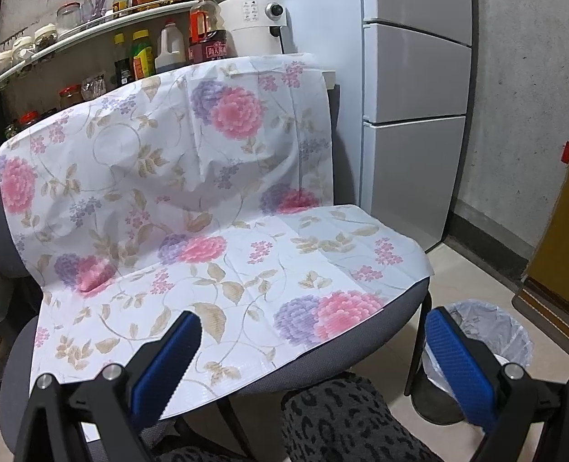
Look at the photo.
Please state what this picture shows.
The picture shows a floral cloth draped over a dark, rounded surface in a room, with blue-padded gripper fingers visible at the lower edge.
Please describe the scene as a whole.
A white cloth printed with pink and purple flowers covers much of a dark, rounded surface and rises up behind it. Bottles and jars stand on a shelf at the upper left, and a tall grey appliance resembling a refrigerator stands behind the surface. A lined waste bin sits on the floor to the right, and two blue-padded grippers are visible in the lower corners.
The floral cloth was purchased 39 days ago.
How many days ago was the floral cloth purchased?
The floral cloth was purchased 39 days ago.
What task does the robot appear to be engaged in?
Possibly handling or spreading a tablecloth
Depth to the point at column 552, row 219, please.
~63 centimeters.
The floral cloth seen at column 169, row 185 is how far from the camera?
~50 centimeters.
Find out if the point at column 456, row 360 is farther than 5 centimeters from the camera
Yes.
